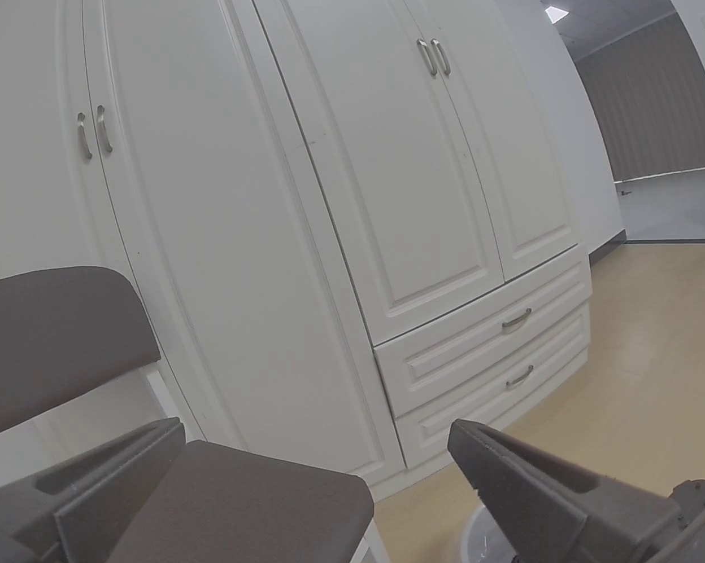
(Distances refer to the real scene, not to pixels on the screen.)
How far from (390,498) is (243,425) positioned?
1.512 ft

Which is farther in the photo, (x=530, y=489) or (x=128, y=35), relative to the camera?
(x=128, y=35)

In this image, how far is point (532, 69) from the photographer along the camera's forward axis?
75.4 cm

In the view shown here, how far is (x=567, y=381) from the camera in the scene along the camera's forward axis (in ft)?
2.886

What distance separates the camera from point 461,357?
2.251 feet

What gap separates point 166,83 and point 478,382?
100.3 centimetres

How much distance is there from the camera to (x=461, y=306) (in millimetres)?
684

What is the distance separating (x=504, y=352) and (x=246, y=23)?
3.302 ft

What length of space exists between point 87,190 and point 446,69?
34.23 inches

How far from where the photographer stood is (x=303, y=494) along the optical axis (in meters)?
0.279

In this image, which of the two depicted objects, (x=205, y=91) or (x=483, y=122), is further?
(x=483, y=122)

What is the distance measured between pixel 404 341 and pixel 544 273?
1.573 feet

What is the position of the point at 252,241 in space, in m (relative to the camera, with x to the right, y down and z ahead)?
(-0.187, -0.076, 0.525)

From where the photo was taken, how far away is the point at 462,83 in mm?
661

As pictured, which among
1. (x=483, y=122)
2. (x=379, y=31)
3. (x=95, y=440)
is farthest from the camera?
(x=483, y=122)

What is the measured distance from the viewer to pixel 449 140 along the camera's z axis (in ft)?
2.145

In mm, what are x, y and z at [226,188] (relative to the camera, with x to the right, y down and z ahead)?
(-233, -177, 502)

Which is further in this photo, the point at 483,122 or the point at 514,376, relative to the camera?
the point at 514,376

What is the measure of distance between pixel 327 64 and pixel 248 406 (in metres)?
0.748

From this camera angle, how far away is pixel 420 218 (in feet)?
2.094

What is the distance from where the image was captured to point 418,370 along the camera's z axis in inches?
25.51

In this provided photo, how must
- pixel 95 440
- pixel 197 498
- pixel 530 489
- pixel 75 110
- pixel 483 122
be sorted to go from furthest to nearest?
pixel 483 122 → pixel 95 440 → pixel 75 110 → pixel 197 498 → pixel 530 489

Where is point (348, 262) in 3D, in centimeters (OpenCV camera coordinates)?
(-0.7, -3.8, 59.0)
